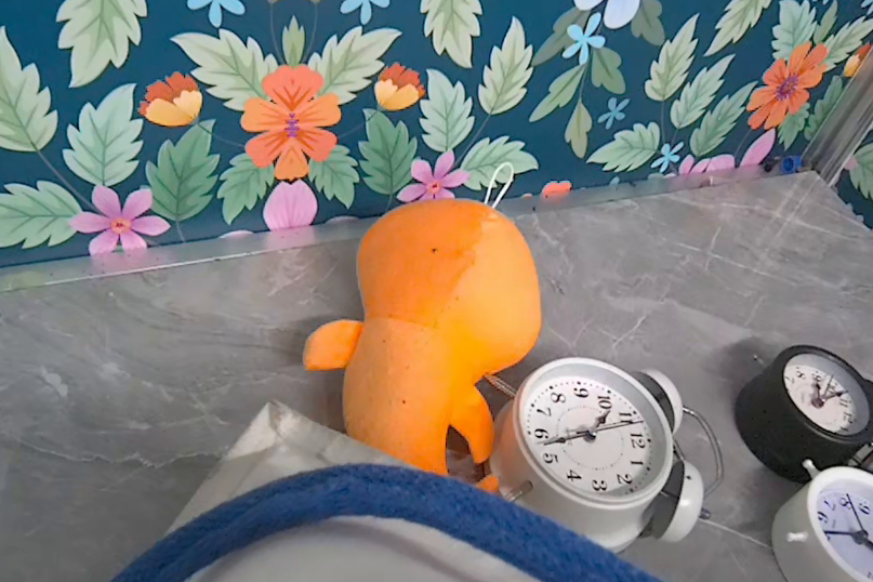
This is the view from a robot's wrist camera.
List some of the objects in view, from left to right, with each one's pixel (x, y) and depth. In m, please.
orange plush toy: [449, 289], 0.432 m
white alarm clock: [586, 445], 0.431 m

